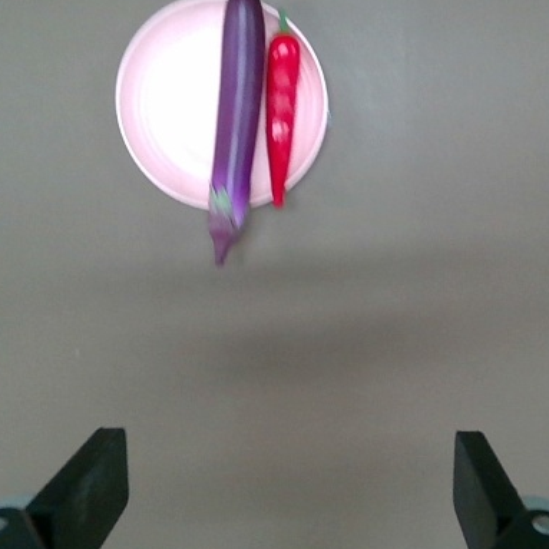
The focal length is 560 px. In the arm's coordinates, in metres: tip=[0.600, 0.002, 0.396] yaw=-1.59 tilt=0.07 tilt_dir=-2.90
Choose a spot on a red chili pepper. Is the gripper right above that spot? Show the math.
Red chili pepper: at (284, 56)
Where the gripper would land: (311, 232)
Offset right in the image ≈ -0.019 m
Offset up in the image ≈ 0.168 m
Image right, in the arm's axes = (cos(yaw), sin(yaw)) = (cos(-1.59), sin(-1.59)) = (-0.019, -1.000)
Image up, in the arm's axes = (-sin(yaw), cos(yaw)) = (1.000, -0.019)
Move = offset right · image right + offset up · image up = -0.019 · (-0.019, -1.000) + 0.168 · (1.000, -0.019) = (0.168, 0.016) m
New position = tip + move = (0.600, 0.002) + (0.168, 0.016) = (0.768, 0.018) m
Distance to move = √(0.168² + 0.016²) = 0.169 m
Lined up (within 0.02 m)? 0.169 ≥ 0.02, so no
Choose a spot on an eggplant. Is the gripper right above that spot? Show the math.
Eggplant: at (242, 25)
Where the gripper would land: (311, 232)
Offset right in the image ≈ -0.052 m
Offset up in the image ≈ 0.189 m
Image right, in the arm's axes = (cos(yaw), sin(yaw)) = (cos(-1.59), sin(-1.59)) = (-0.019, -1.000)
Image up, in the arm's axes = (-sin(yaw), cos(yaw)) = (1.000, -0.019)
Move = offset right · image right + offset up · image up = -0.052 · (-0.019, -1.000) + 0.189 · (1.000, -0.019) = (0.190, 0.048) m
New position = tip + move = (0.600, 0.002) + (0.190, 0.048) = (0.790, 0.050) m
Distance to move = √(0.190² + 0.048²) = 0.196 m
Lined up (within 0.02 m)? 0.196 ≥ 0.02, so no
